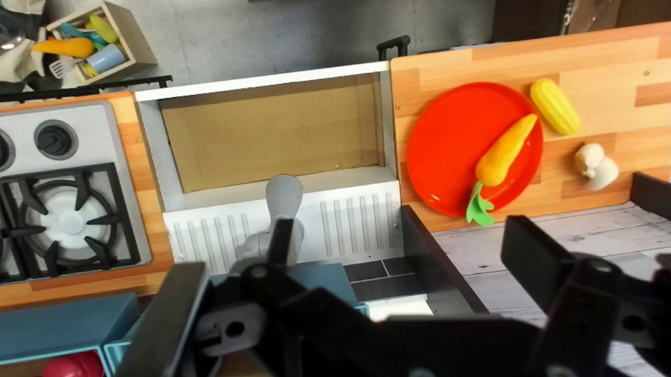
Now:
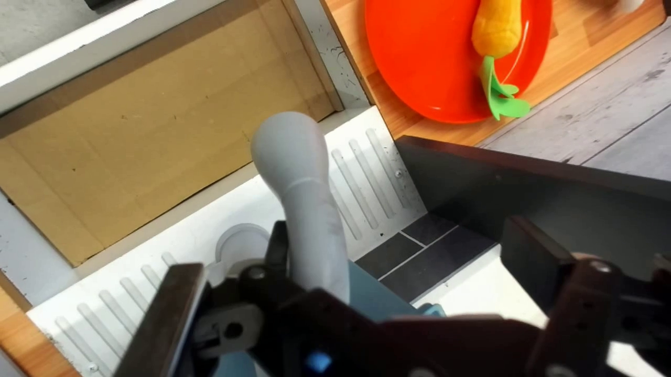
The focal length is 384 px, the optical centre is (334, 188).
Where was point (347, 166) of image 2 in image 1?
[365, 208]
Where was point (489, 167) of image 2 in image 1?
[429, 252]
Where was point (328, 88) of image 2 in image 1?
[379, 149]
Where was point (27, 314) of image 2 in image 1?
[162, 214]
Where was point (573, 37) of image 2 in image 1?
[551, 188]
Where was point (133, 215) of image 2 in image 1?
[229, 177]
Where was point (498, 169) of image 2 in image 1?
[431, 256]
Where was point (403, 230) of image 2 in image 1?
[384, 260]
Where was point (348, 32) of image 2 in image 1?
[399, 133]
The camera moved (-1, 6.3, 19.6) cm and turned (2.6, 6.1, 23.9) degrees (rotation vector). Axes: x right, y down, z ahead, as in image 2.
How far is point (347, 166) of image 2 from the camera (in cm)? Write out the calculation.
Same point in image 1: (365, 208)
Lens distortion: small
Without the rotation = (365, 208) rotated by (-2.6, -6.1, -23.9) degrees = (334, 219)
Disparity in y = 219 - 166 = 53 px
Pixels from centre = 219 - 188 = 31 px
Depth = (focal length × move down - pixels from centre × move ahead) / disparity = (384 × 6.3 - 31 × 19.6) / 53 = (2419.2 - 607.6) / 53 = 1811.6 / 53 = 34.2 cm
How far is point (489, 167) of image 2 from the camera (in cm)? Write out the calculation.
Same point in image 1: (429, 252)
Lens distortion: small
Without the rotation = (429, 252) rotated by (-2.6, -6.1, -23.9) degrees = (409, 233)
Disparity in x = 409 - 489 = -80 px
Pixels from centre = 409 - 334 = 75 px
Depth = (focal length × move right - pixels from centre × move ahead) / disparity = (384 × (-1) - 75 × 19.6) / (-80) = (-384 - 1470) / (-80) = -1854 / (-80) = 23.2 cm
